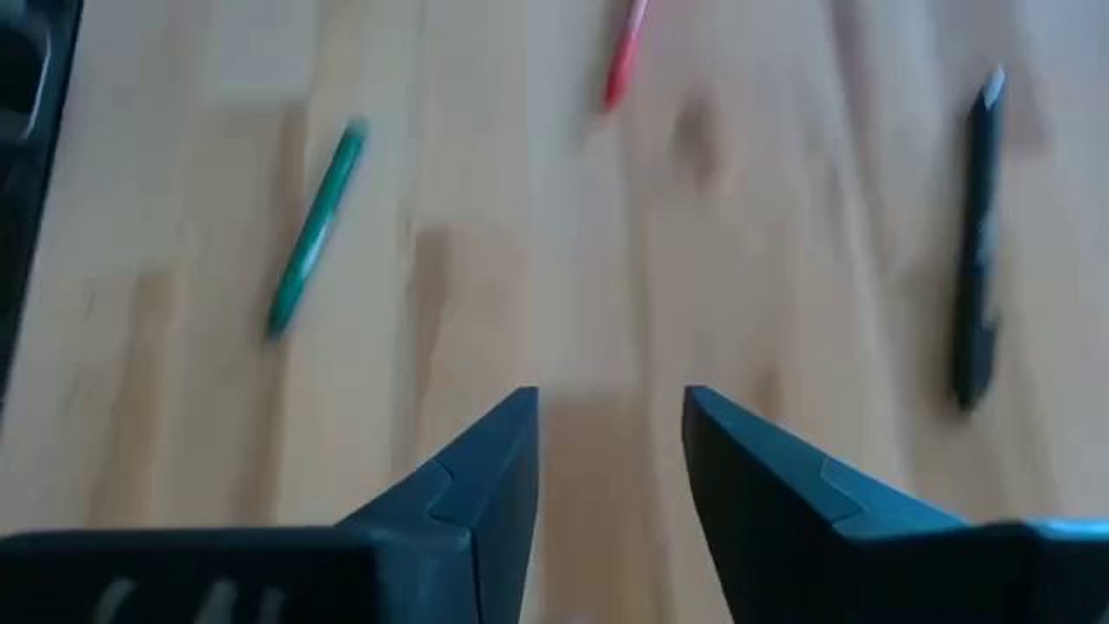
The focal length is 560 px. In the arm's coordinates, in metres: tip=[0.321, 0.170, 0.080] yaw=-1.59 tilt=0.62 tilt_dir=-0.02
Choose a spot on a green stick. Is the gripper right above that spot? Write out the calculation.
Green stick: pixel (316, 227)
Where the gripper would land: (595, 431)
Offset right in the picture ≈ -0.100 m
Offset up in the picture ≈ 0.071 m
Picture right, in the arm's axes = (cos(yaw), sin(yaw)) = (cos(-1.59), sin(-1.59)) = (-0.019, -1.000)
Picture up, in the arm's axes = (-sin(yaw), cos(yaw)) = (1.000, -0.019)
Move = offset right × picture right + offset up × picture up = -0.100 × (-0.019, -1.000) + 0.071 × (1.000, -0.019) = (0.073, 0.099) m
Goal = tip + move = (0.321, 0.170) + (0.073, 0.099) = (0.394, 0.269) m
Distance to move = √(0.073² + 0.099²) = 0.123 m
Lined up (within 0.02 m)? 0.123 ≥ 0.02, so no
